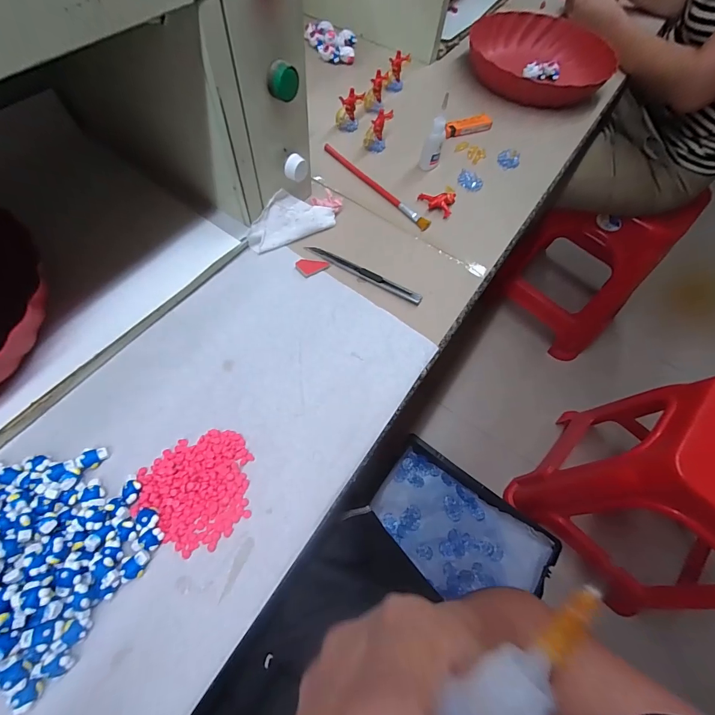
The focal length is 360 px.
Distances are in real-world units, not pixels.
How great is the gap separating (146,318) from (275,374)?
0.452ft

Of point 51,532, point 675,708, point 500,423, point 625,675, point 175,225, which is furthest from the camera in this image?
point 500,423

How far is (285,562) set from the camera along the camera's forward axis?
0.28m

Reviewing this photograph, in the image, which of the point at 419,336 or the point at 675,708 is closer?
the point at 675,708

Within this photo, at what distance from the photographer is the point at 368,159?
0.51 meters

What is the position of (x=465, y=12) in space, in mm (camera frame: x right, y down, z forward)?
(208, -665, 701)

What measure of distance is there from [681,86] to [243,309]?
2.738ft

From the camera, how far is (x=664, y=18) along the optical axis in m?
0.76

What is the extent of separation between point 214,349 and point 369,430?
0.17 m

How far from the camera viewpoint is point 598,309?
1.05 m

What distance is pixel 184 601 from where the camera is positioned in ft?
0.87

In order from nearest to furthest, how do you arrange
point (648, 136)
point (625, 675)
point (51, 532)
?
point (625, 675), point (51, 532), point (648, 136)

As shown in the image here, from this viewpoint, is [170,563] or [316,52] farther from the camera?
[316,52]

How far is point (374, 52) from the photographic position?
2.165 feet

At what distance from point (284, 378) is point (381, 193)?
0.28m

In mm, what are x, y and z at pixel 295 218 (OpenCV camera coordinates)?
(-72, -163, 424)

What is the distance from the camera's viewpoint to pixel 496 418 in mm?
1131

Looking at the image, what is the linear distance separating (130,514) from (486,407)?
3.389 feet

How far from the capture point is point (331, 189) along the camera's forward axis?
0.46 metres

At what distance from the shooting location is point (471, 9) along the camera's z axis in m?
0.71

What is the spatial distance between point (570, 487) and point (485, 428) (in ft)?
0.99

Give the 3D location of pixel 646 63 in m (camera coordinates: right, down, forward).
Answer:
(0.521, -0.530, 0.654)

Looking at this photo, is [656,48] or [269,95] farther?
[656,48]
